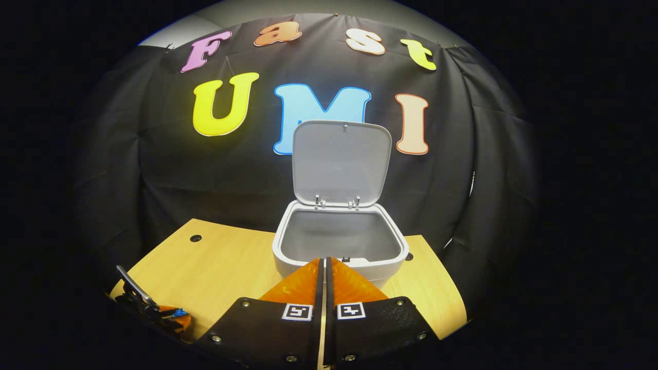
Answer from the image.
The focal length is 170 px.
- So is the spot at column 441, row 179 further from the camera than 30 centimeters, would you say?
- Yes
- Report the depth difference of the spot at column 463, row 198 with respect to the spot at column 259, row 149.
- The offset in depth of the spot at column 463, row 198 relative to the spot at column 259, row 149 is 12.4 centimeters.
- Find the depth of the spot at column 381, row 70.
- The spot at column 381, row 70 appears at a camera distance of 46.1 centimeters.
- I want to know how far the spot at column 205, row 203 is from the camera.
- The depth of the spot at column 205, row 203 is 57.9 centimeters.
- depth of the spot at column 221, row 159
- The image puts the spot at column 221, row 159 at a depth of 52.2 centimeters.
